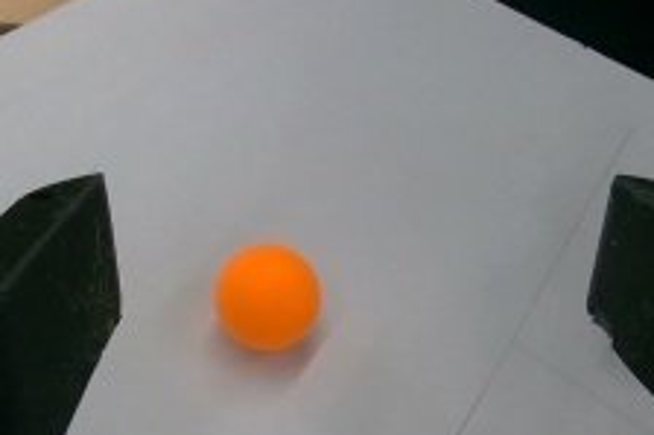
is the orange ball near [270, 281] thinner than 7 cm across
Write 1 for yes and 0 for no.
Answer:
1
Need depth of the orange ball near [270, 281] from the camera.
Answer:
Around 22.7 cm.
